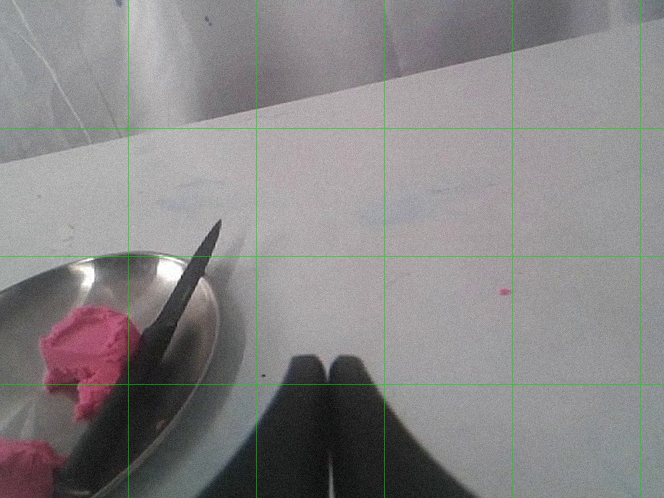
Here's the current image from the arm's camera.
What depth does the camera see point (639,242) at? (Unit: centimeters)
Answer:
42.2cm
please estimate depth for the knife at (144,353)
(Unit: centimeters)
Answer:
40.3cm
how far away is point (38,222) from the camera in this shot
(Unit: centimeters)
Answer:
64.7cm
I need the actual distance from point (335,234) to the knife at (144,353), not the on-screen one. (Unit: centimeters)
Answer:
17.8cm
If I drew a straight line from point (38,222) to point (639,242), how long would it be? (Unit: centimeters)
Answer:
55.4cm
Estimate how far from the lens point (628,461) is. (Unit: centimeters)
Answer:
29.7cm
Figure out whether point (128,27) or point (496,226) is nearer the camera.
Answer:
point (496,226)
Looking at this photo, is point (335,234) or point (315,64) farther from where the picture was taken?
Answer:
point (315,64)
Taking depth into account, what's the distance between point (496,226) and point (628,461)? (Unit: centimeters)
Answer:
20.7cm
